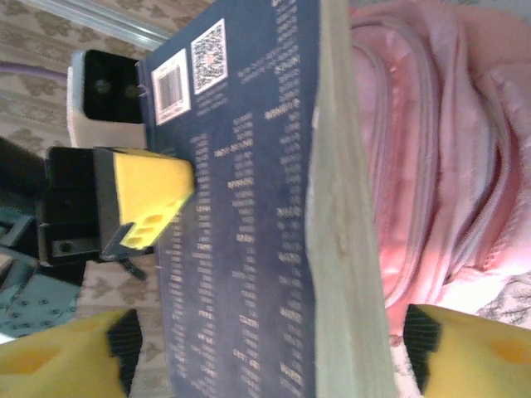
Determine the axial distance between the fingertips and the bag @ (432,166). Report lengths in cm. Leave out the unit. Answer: 13.9
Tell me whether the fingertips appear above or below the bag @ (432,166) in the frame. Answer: below
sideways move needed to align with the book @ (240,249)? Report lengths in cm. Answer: 1.2 left
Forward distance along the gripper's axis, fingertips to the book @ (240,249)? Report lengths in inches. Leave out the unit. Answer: 1.5
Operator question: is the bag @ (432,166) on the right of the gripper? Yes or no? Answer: yes
